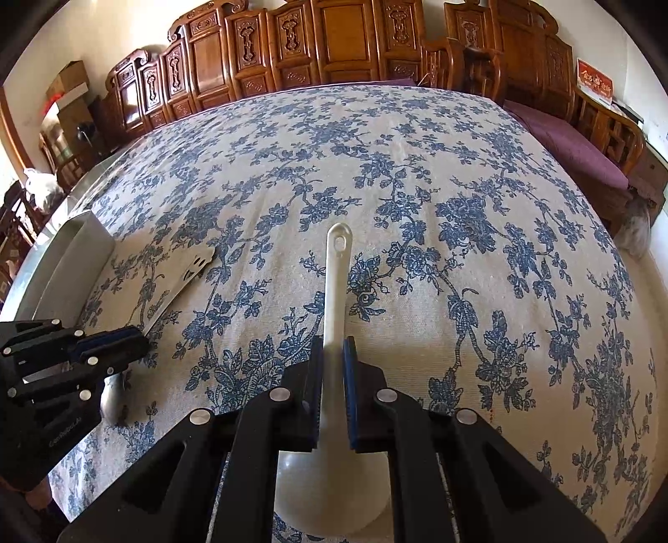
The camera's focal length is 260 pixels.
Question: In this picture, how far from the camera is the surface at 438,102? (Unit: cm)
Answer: Approx. 35.2 centimeters.

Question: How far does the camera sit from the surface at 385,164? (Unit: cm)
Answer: Approx. 22.8 centimeters.

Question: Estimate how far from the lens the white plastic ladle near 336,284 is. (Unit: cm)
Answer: Approx. 13.5 centimeters.

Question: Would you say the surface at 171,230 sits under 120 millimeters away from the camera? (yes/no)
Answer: No.

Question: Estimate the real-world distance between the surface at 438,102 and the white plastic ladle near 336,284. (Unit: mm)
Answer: Approx. 435 millimeters.

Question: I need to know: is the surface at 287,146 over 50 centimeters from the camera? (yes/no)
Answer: No.

